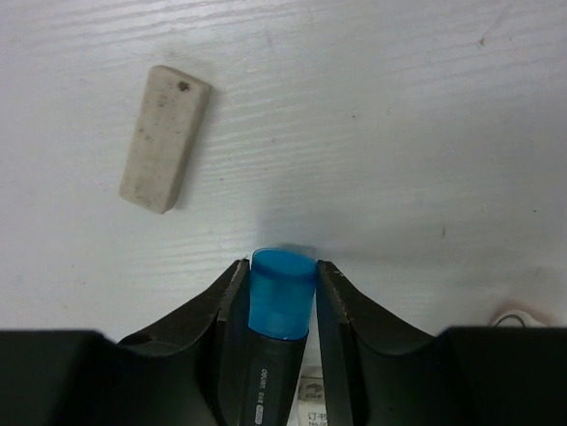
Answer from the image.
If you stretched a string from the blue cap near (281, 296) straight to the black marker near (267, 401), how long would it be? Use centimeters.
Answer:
5 centimeters
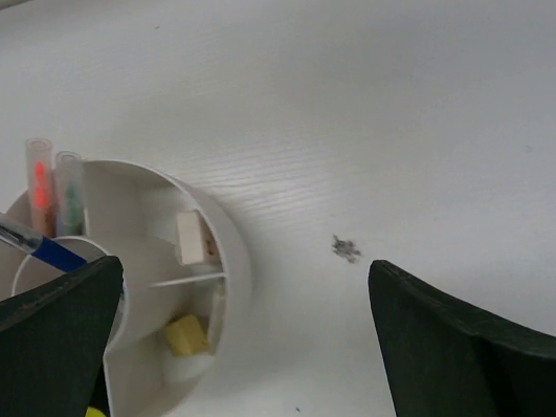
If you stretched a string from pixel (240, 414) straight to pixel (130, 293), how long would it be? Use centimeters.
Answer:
15 centimeters
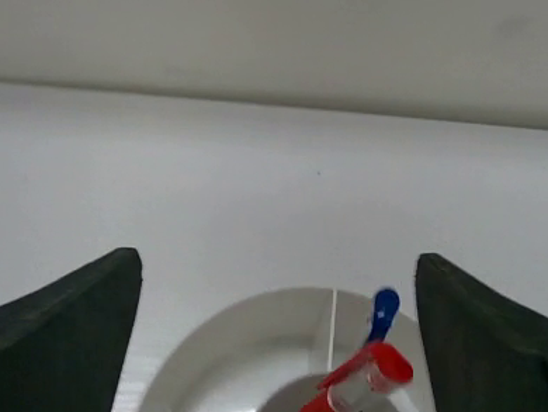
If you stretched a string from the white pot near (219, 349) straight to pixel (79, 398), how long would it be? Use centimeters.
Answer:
13 centimeters
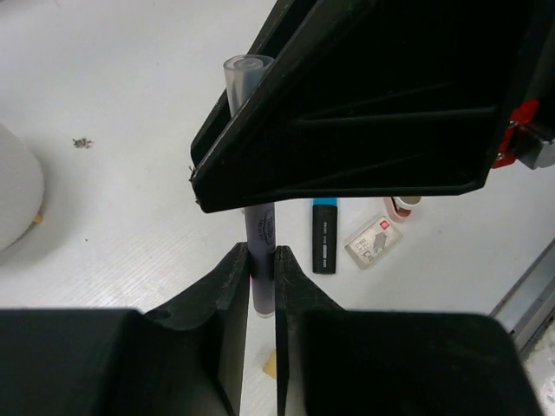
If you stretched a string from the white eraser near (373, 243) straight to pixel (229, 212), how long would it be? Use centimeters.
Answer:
16 centimeters
